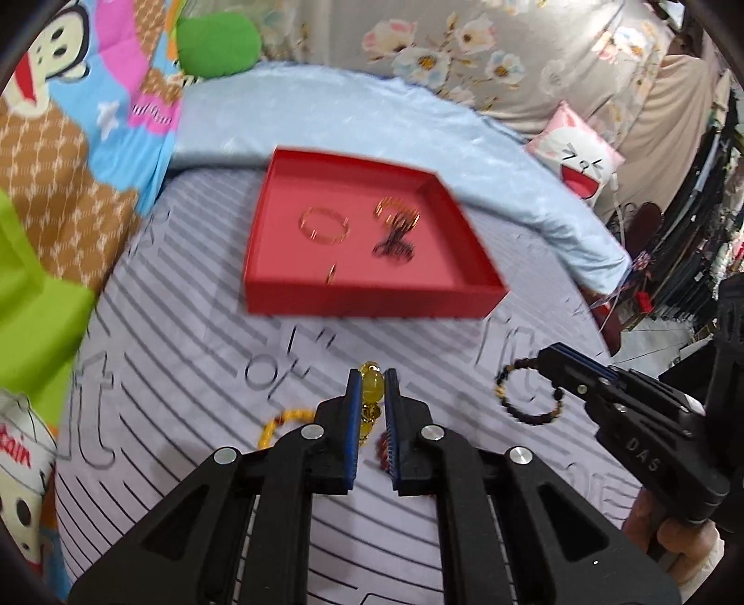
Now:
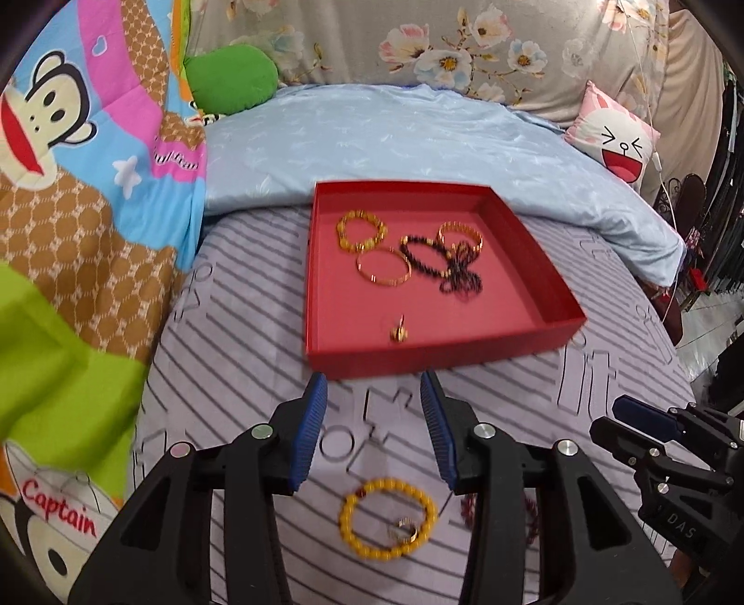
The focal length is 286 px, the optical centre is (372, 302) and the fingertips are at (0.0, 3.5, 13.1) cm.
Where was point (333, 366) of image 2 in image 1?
[266, 298]
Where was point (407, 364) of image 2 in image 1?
[333, 307]
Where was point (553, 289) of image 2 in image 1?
[479, 263]
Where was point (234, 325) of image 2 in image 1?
[182, 262]
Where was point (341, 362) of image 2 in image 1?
[273, 294]
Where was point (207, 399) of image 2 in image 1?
[149, 326]
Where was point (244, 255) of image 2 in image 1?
[200, 203]
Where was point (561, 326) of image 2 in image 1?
[482, 292]
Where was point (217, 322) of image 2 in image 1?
[168, 257]
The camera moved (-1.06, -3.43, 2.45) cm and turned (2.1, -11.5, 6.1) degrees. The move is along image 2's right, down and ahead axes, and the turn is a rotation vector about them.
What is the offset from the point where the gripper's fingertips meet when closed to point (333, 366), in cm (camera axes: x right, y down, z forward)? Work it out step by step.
Match in image 1: (266, 298)
Lens distortion: small
With the camera's turn undone = (266, 298) rotated by (-2.1, 11.5, -6.1) degrees = (328, 316)
Disparity in y = 316 - 366 = -50 px
Pixels from centre = 316 - 302 = 14 px
Depth = (focal length · move down - pixels from centre · move ahead) / disparity = (286 · (-3.43) - 14 · 2.45) / (-50) = (-980.98 - 34.3) / (-50) = -1015.28 / (-50) = 20.3 cm
Right of the camera = (x - centre x) · depth / focal length = (333 - 372) · 20.3 / 286 = -2.8 cm
Down from the camera = (y - centre y) · depth / focal length = (366 - 302) · 20.3 / 286 = 4.5 cm
Offset = (right, down, depth) - fingertips = (-2.8, 4.5, 20.3) - (0.0, 3.5, 13.1) = (-2.8, 1.0, 7.2) cm
If I closed now, would that point be between the fingertips? no
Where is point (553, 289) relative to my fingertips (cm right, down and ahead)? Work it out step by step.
Match in image 1: (479, 263)
Lens distortion: noticeable, but triangulation still works here
With the camera's turn undone = (479, 263) rotated by (-2.1, 11.5, -6.1) degrees = (545, 255)
Disparity in y = 255 - 289 = -34 px
Pixels from centre = 255 - 302 = -47 px
Depth = (focal length · move down - pixels from centre · move ahead) / disparity = (286 · (-3.43) - (-47) · 2.45) / (-34) = (-980.98 - (-115.15)) / (-34) = -865.83 / (-34) = 25.5 cm
Right of the camera ≈ 18.8 cm
Down from the camera ≈ -1.4 cm
Offset = (right, down, depth) - fingertips = (18.8, -1.4, 25.5) - (0.0, 3.5, 13.1) = (18.8, -4.9, 12.4) cm
If I closed now, would that point be between the fingertips? no
